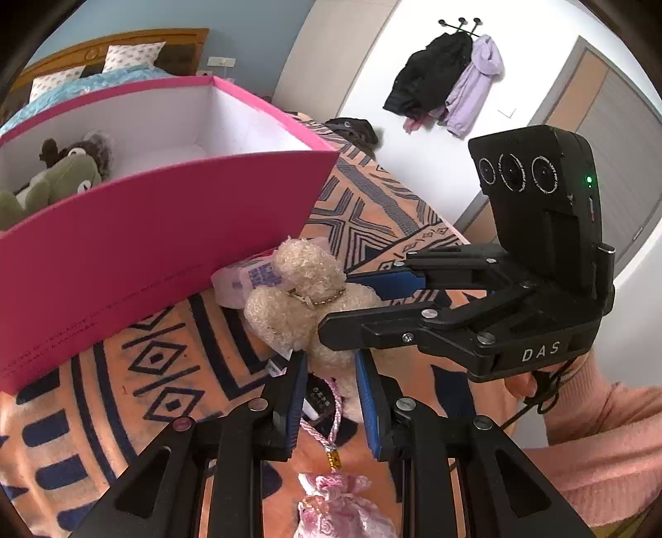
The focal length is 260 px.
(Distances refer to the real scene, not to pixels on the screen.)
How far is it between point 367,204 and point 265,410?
329 millimetres

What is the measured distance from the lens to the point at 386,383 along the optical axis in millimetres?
89

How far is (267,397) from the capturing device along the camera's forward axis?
82mm

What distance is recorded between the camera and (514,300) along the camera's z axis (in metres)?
0.093

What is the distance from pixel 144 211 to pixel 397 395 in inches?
5.06

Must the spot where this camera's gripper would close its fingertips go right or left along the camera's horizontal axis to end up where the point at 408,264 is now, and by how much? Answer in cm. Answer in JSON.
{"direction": "right", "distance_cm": 4.8}

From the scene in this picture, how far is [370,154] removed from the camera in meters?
1.508

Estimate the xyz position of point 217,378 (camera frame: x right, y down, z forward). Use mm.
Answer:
(-72, 54, 141)

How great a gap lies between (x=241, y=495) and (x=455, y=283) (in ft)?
0.510

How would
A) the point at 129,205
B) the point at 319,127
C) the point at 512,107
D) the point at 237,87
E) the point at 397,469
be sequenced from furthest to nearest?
the point at 512,107 → the point at 319,127 → the point at 237,87 → the point at 397,469 → the point at 129,205

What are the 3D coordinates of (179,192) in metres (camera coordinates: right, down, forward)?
(-0.070, -0.045, 0.095)

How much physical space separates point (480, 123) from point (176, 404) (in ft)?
5.282

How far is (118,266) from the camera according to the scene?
94 mm

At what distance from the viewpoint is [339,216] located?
298mm

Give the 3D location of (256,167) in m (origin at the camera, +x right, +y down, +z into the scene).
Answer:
(-0.041, -0.065, 0.119)

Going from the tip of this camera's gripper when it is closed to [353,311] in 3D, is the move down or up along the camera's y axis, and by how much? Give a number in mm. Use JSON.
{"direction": "up", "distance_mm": 26}

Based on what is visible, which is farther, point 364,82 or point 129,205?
point 364,82

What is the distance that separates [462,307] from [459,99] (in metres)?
1.448

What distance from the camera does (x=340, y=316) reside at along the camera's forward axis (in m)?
0.108

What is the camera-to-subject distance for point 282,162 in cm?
12.9

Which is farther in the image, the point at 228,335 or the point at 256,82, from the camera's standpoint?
the point at 256,82

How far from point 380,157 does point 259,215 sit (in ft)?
5.441

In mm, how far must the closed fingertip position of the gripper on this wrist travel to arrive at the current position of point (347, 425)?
61

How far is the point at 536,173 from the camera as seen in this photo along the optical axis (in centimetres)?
7.6

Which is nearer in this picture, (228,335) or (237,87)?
(228,335)

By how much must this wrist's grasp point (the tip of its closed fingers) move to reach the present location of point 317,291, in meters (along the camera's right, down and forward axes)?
(-0.007, -0.035, -0.012)

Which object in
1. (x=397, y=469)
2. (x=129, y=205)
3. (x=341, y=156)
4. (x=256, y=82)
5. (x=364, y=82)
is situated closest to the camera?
(x=129, y=205)
